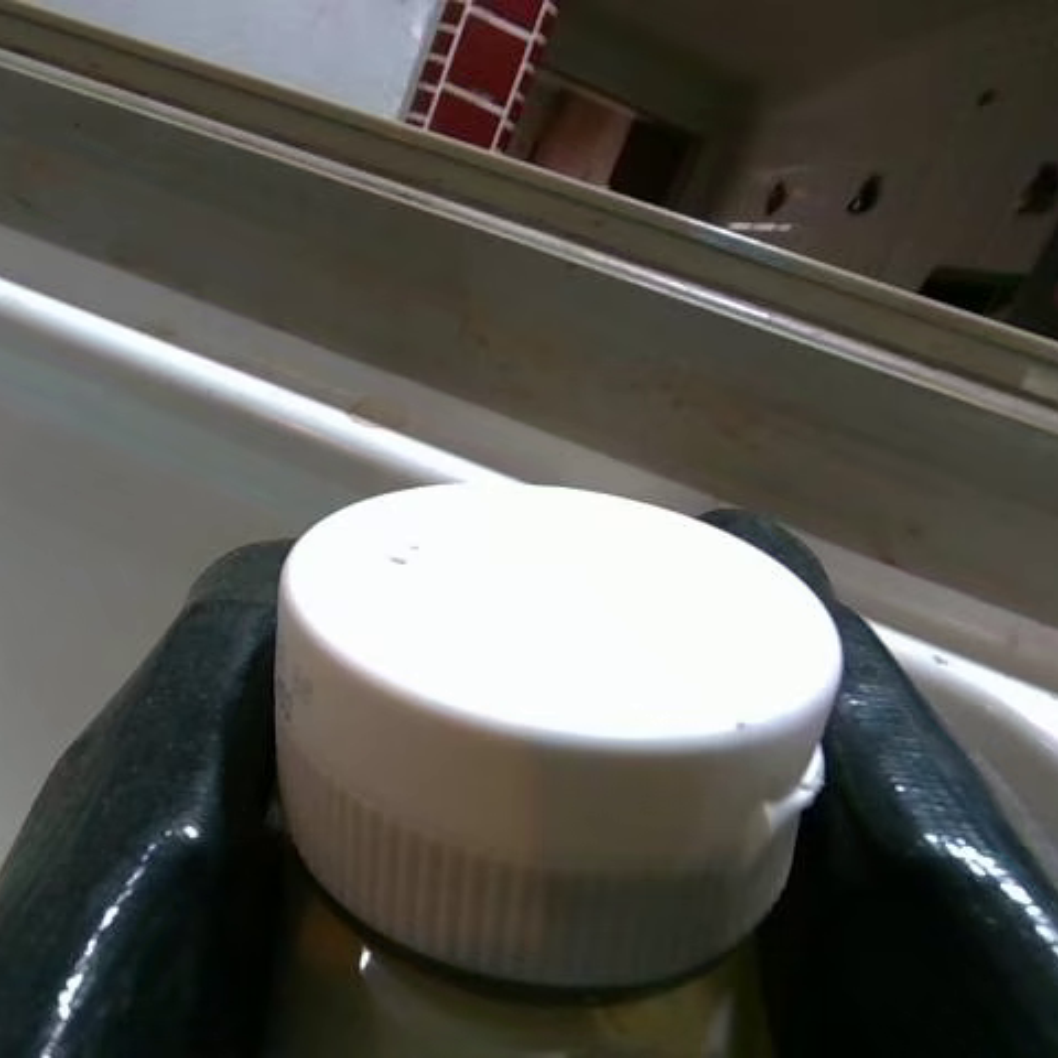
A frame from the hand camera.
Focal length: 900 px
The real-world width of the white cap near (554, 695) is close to 36 millimeters.
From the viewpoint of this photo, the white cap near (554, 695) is 55 millimeters away.
